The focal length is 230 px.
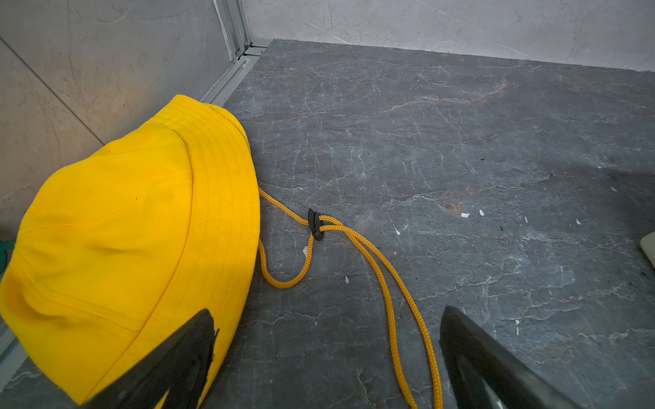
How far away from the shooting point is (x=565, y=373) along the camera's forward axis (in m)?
0.127

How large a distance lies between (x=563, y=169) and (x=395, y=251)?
0.599 feet

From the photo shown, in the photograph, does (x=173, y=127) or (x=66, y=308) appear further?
(x=173, y=127)

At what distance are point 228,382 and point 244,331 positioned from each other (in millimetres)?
24

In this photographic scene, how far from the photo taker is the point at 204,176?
0.180 meters

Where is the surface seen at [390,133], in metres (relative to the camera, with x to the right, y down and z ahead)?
(0.067, -0.062, 0.241)

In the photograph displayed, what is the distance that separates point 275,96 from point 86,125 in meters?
0.188

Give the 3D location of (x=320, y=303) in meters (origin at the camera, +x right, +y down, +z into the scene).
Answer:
(-0.004, 0.066, 0.149)

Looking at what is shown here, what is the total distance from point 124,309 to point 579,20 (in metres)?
0.569

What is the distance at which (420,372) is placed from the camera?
0.128m

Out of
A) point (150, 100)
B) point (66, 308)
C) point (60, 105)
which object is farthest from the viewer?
point (150, 100)

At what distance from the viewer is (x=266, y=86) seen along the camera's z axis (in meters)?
0.296

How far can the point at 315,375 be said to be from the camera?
128 mm

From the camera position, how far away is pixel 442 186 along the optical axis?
7.90 inches

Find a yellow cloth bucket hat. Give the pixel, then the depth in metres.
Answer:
(134, 229), 0.159 metres

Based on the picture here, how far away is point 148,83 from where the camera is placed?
0.270 metres

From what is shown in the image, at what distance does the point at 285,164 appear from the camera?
21.8 cm

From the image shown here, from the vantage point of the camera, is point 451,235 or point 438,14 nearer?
point 451,235
